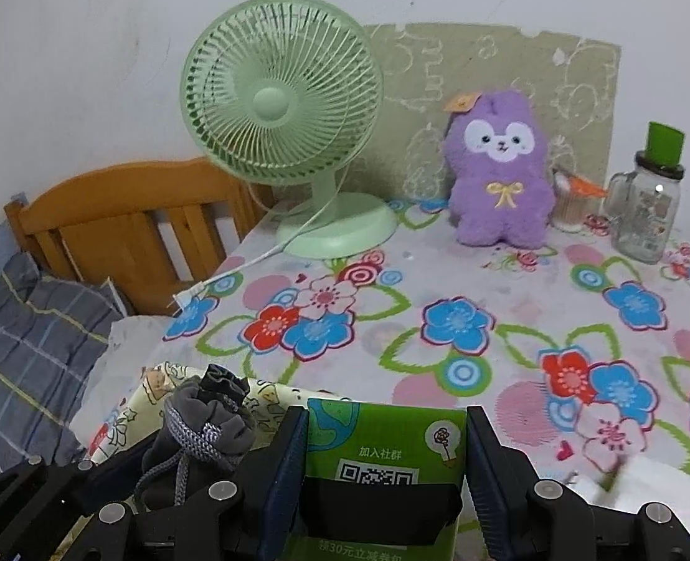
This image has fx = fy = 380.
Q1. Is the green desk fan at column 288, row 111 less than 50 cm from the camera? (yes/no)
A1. yes

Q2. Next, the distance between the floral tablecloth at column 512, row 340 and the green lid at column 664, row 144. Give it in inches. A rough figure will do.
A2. 13 in

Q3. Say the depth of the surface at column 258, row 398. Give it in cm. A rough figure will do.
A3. 21 cm

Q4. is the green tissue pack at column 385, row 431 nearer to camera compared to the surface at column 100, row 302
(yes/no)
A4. yes

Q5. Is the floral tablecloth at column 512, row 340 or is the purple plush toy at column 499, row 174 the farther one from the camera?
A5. the purple plush toy

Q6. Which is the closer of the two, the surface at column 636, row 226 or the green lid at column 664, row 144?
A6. the green lid at column 664, row 144

